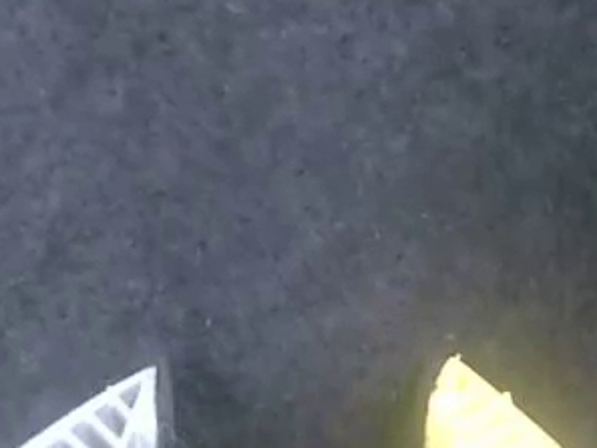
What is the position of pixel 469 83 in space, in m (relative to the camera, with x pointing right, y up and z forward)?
(0.022, 0.018, 0.121)

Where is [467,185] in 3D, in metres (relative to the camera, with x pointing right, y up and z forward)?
(0.022, 0.005, 0.123)

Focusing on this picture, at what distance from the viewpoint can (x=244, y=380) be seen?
122mm

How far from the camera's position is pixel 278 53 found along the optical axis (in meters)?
0.116

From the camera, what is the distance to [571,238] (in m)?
0.127

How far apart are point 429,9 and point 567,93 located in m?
0.022

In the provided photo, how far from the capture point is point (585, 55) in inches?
4.87

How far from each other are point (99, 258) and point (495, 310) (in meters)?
0.054

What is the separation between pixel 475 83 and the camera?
12.1cm

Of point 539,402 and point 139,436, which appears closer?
point 139,436

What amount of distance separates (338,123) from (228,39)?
0.018 metres

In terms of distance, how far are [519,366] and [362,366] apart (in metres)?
0.023

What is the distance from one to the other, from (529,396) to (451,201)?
31mm

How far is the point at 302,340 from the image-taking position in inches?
4.81

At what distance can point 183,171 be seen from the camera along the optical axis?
0.116 m

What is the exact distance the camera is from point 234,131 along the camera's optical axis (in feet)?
0.381

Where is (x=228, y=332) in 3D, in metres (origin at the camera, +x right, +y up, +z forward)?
(-0.009, -0.014, 0.120)

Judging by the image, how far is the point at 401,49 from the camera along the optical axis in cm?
11.8
